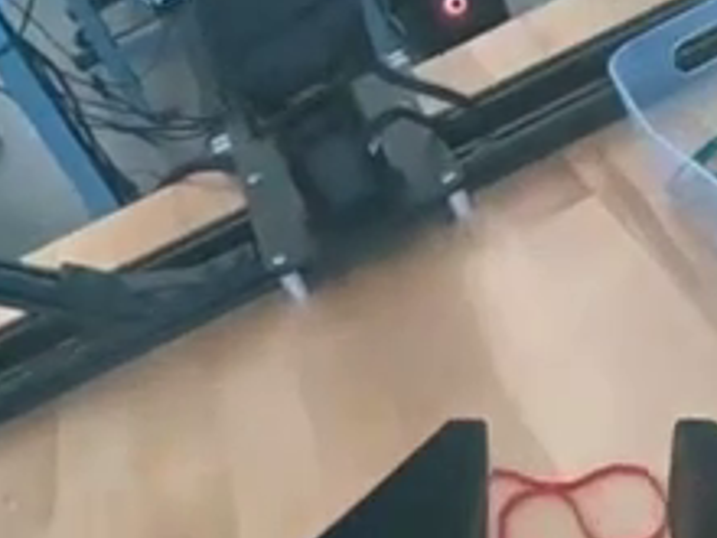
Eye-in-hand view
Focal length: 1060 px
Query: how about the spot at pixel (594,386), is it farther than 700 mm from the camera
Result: No
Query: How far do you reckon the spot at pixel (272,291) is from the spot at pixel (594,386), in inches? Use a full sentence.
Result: The straight-line distance between the spot at pixel (272,291) and the spot at pixel (594,386) is 9.1 in.
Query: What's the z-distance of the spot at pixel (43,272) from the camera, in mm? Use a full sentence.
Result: The spot at pixel (43,272) lies at roughly 616 mm from the camera.
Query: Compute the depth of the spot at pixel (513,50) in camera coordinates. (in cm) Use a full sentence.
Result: The z-distance from the camera to the spot at pixel (513,50) is 74.6 cm.
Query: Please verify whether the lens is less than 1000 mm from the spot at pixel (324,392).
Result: Yes
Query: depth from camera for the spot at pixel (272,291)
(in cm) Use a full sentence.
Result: The camera is separated from the spot at pixel (272,291) by 63.5 cm.
